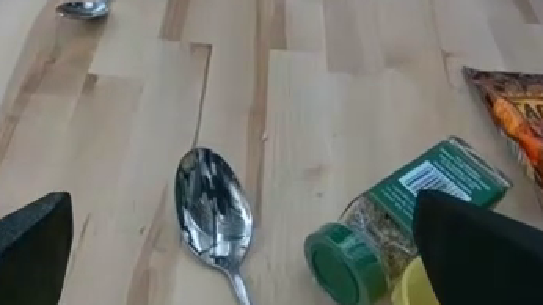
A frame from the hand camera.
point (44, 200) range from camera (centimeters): 9.5
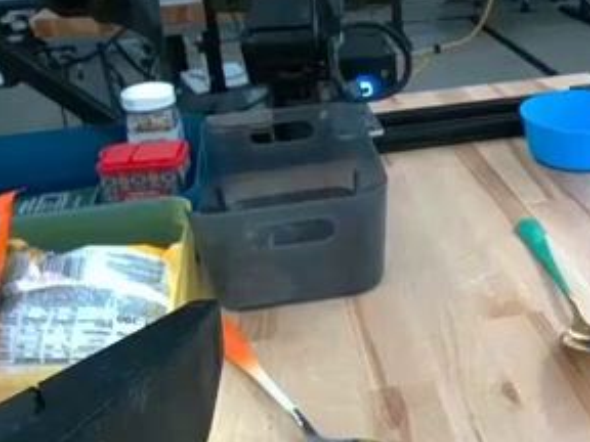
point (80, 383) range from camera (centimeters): 7.9
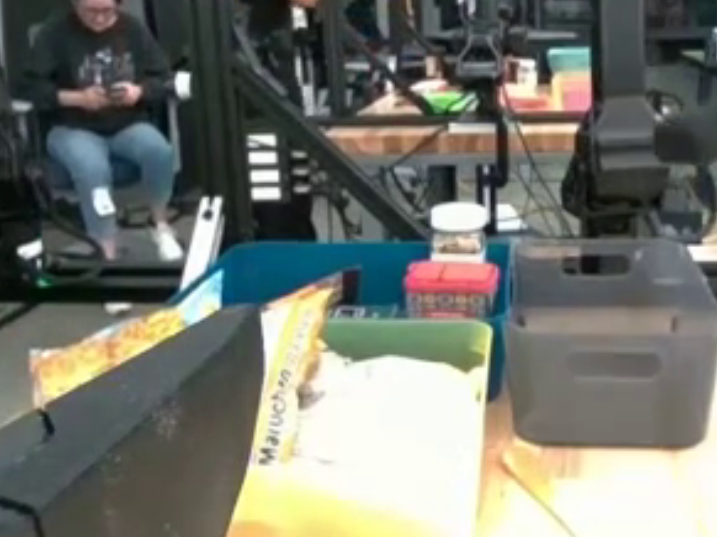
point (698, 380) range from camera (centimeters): 47.6
